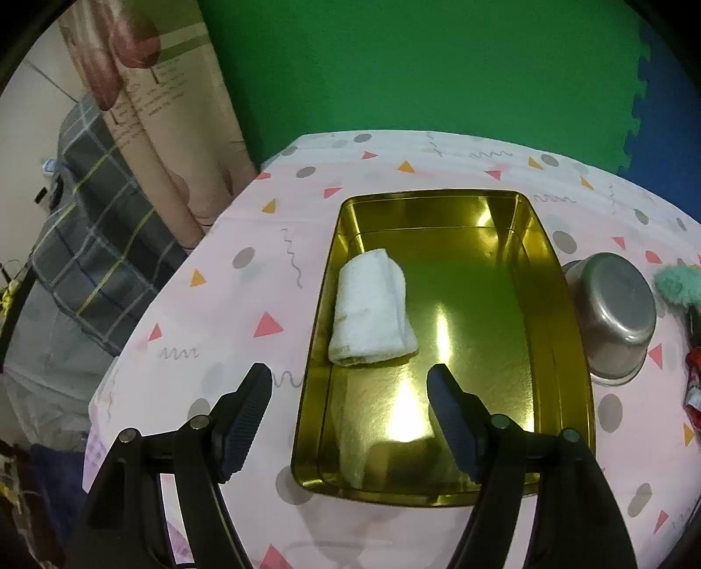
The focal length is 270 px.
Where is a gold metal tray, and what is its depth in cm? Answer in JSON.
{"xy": [565, 350], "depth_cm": 13.7}
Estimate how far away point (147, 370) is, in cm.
24.2
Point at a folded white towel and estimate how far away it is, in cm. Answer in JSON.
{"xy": [370, 309], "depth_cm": 18.9}
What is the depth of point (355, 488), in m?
0.149
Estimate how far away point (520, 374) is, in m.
0.164
